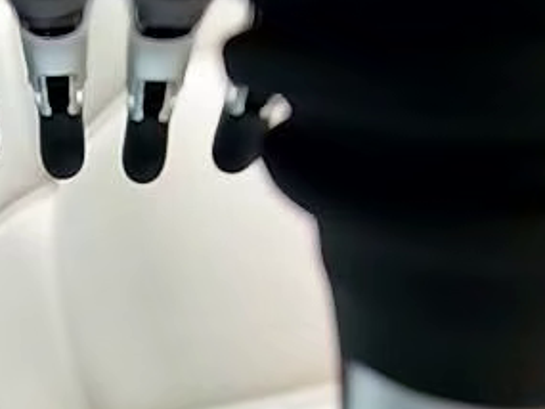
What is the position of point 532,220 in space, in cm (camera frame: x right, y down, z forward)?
(2.1, 0.2, 5.4)

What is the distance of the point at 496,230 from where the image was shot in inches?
2.14

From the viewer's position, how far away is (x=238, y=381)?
0.300 m

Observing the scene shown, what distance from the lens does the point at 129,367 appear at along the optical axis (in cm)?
33.0

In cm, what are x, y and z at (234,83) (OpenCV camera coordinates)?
(-0.5, -1.4, 7.2)

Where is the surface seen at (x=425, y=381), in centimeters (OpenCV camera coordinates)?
(1.4, 1.7, 6.0)

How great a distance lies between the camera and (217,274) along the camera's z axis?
319 mm

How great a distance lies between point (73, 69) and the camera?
14.8 centimetres

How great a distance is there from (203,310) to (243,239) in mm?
45

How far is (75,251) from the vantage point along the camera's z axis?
382mm

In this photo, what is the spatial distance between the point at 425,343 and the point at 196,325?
263mm

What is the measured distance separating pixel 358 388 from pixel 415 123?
29 mm

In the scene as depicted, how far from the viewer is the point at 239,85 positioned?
7.3 cm

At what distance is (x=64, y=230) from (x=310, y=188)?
363mm

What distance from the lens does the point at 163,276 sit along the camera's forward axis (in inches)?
12.75

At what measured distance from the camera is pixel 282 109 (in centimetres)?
11.7

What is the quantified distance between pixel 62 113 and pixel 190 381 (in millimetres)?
182

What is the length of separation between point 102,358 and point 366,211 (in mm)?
328
